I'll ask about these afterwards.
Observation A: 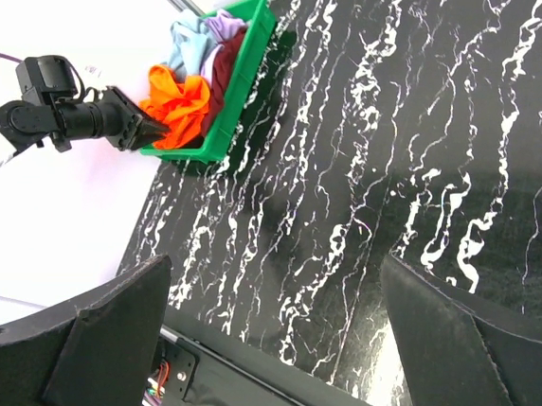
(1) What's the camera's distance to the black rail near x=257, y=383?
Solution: 508 millimetres.
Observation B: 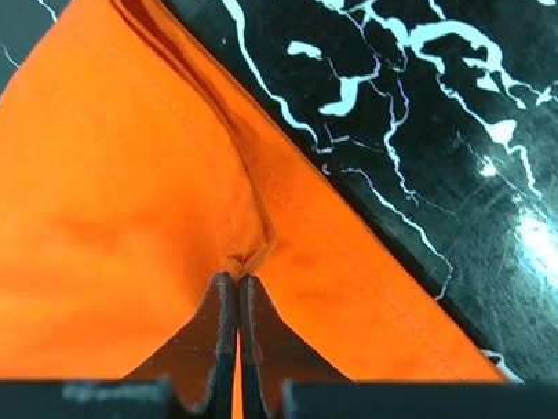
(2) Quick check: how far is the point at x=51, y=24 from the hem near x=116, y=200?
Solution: 72 millimetres.
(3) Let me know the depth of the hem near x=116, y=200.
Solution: 214 millimetres.
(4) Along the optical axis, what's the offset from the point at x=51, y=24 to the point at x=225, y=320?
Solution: -95 millimetres.
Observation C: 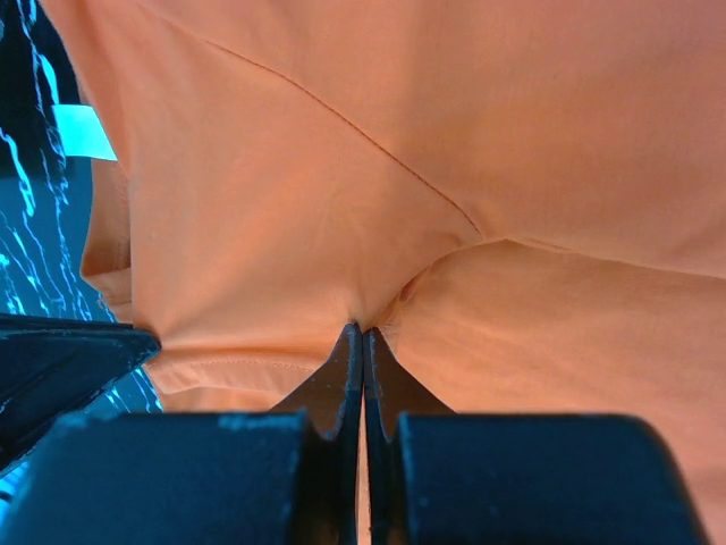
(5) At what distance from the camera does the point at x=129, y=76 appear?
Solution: 196 millimetres.
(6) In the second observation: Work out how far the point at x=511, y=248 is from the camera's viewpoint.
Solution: 181 millimetres.
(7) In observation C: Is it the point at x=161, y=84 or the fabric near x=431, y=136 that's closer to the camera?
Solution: The fabric near x=431, y=136.
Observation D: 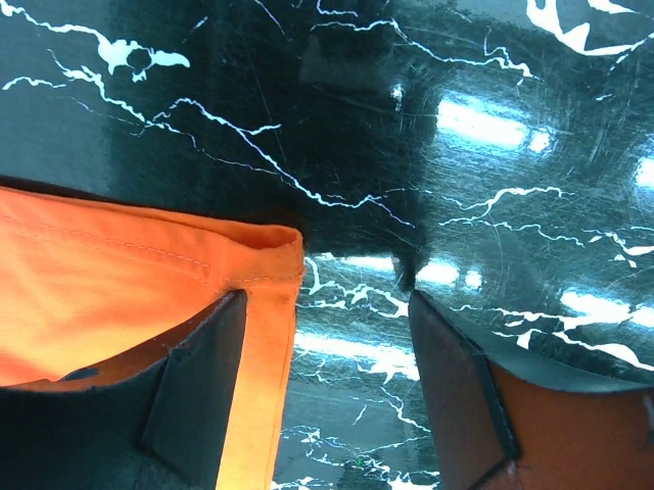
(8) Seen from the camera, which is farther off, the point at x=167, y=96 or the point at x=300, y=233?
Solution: The point at x=300, y=233.
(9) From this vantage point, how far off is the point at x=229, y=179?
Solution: 136 millimetres.
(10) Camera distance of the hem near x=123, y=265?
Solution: 151 millimetres.
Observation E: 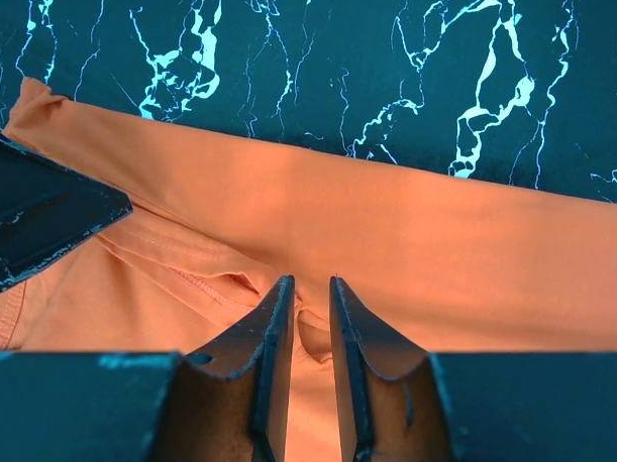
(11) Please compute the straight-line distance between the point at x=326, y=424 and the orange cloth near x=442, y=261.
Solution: 130 millimetres.
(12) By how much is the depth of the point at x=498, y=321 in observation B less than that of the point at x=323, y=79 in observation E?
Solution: 84 millimetres.
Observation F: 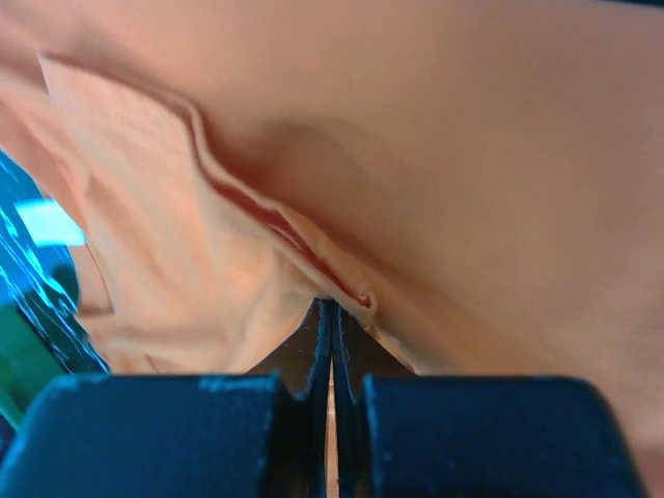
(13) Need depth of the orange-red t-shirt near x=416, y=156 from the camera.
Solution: 118 millimetres.
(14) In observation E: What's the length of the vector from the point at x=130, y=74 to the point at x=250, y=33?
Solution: 93 millimetres.
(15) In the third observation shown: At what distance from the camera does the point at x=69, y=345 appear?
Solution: 201 millimetres.
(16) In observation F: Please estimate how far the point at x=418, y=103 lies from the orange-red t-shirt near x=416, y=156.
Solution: 15 millimetres.
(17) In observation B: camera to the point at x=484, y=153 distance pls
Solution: 175 millimetres.
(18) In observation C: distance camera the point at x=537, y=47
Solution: 128 millimetres.
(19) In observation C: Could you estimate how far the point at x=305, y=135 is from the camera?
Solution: 167 millimetres.
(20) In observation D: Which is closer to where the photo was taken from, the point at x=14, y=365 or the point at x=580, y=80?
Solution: The point at x=580, y=80.
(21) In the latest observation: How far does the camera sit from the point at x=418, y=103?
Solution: 110 millimetres.
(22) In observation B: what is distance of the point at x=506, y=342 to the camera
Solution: 191 millimetres.
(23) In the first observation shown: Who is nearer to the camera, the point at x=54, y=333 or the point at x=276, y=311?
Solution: The point at x=54, y=333.
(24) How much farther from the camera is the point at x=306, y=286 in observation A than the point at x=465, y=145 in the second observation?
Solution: 343 millimetres.
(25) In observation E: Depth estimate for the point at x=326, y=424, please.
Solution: 255 millimetres.
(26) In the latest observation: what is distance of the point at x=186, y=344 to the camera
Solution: 230 millimetres.
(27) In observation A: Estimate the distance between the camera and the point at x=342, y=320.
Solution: 467 millimetres.
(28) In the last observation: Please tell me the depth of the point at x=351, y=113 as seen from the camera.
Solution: 121 millimetres.
